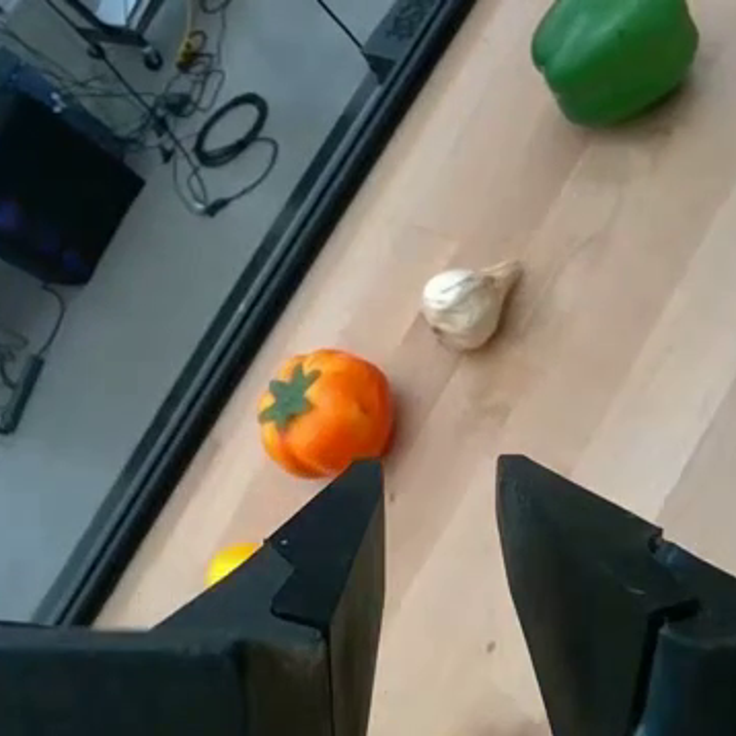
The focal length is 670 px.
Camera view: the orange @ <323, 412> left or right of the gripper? left
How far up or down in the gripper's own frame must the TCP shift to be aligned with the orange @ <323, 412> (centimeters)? 9.0 centimeters down
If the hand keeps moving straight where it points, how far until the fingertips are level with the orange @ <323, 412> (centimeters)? approximately 24.7 centimeters
